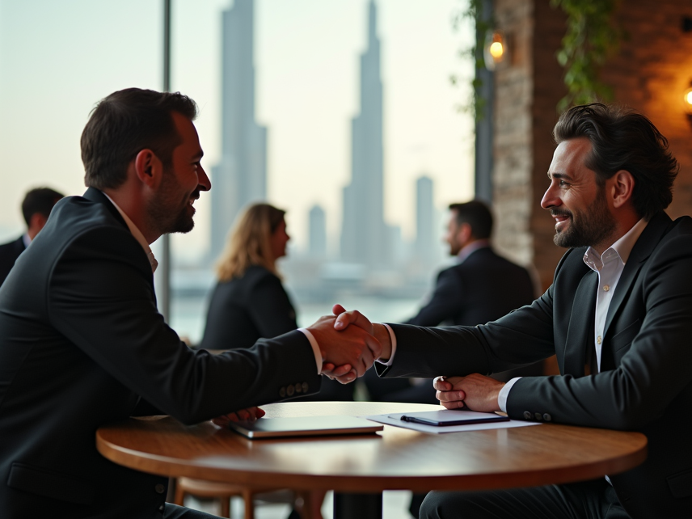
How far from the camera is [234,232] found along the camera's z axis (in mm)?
3954

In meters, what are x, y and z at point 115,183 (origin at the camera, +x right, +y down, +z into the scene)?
(-0.46, -0.15, 1.67)

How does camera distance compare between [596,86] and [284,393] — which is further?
[596,86]

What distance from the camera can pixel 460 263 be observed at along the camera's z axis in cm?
420

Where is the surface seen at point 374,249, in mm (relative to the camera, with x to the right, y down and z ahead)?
(220, -77, 6336)

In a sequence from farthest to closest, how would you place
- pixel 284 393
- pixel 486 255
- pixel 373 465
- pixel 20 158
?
pixel 20 158 → pixel 486 255 → pixel 284 393 → pixel 373 465

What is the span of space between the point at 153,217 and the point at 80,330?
36cm

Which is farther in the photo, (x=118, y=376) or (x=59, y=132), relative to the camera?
(x=59, y=132)

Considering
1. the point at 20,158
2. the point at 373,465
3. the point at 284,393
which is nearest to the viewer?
the point at 373,465

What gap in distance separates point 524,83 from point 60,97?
3.20 metres

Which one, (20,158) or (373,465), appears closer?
(373,465)

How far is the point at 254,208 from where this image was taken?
13.2 feet

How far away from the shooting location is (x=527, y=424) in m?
1.62

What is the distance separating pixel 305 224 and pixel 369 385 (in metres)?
1.97

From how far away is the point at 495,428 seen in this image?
1.56 meters

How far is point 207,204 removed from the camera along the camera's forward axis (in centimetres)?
590

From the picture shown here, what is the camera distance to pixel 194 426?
5.17 ft

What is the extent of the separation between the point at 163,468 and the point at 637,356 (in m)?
0.88

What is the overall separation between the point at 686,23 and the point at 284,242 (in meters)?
4.08

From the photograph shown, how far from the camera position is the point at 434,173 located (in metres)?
6.34

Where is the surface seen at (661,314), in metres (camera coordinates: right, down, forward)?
(0.61, 0.11, 1.58)

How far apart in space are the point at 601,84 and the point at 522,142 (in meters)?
0.66

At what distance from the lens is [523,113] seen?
5.89 metres
